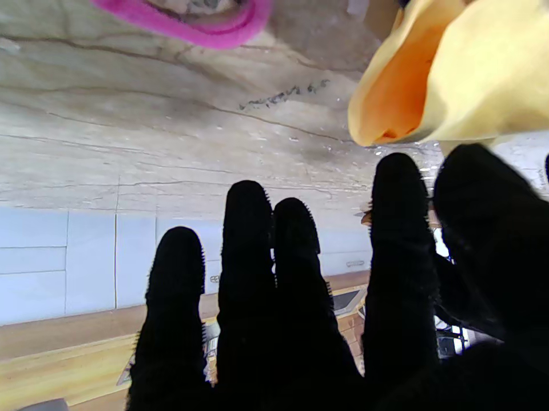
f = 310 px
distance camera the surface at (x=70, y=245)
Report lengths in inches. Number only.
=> 15.0
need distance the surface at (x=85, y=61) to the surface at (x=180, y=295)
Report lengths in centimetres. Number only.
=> 8.9
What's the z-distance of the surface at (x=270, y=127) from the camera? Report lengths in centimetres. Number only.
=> 17.1
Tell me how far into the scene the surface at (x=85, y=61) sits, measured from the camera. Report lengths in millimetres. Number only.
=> 117
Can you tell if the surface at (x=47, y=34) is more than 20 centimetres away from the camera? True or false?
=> false
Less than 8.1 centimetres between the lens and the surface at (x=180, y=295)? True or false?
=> false
